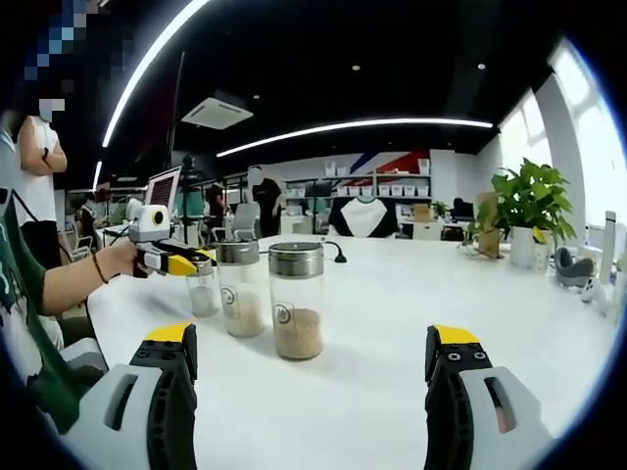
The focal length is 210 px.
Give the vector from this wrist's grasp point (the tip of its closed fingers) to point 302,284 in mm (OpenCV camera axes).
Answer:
(-18, -10, 59)

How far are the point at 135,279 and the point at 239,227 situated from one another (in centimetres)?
222.2

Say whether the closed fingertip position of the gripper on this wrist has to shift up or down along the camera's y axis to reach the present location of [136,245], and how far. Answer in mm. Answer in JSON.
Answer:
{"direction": "up", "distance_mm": 38}

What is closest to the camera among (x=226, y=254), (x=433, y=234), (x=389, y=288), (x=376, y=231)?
(x=226, y=254)

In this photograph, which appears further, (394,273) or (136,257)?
(394,273)

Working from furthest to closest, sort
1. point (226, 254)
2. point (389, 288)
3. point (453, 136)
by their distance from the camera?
point (453, 136) → point (389, 288) → point (226, 254)

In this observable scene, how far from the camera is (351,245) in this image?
920mm

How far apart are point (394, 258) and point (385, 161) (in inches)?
189.98

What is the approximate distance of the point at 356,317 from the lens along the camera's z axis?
0.290 m

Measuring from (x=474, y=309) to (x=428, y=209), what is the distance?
285.5 cm

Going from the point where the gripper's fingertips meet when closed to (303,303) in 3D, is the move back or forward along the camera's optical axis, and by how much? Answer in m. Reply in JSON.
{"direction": "forward", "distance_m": 0.061}

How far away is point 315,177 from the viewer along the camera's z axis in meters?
5.297

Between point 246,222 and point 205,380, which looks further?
point 246,222

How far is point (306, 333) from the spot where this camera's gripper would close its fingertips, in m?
0.081

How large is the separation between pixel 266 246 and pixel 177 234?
4.873ft

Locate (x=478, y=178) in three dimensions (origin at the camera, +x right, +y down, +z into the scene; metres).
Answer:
(4.185, -1.395, 3.728)

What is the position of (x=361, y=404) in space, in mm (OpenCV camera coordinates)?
(44, 144, 127)

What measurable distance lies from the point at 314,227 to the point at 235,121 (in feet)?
8.642

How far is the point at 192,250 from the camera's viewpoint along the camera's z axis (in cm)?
30.9

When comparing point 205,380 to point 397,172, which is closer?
point 205,380

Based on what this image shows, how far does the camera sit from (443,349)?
0.232 ft

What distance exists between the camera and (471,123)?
2554 millimetres

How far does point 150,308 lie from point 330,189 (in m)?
3.977

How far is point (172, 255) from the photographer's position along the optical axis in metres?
0.256

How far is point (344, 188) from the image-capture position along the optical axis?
205.99 inches

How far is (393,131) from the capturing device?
14.030 feet

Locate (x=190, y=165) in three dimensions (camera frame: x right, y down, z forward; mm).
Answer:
(-1222, -705, 1780)
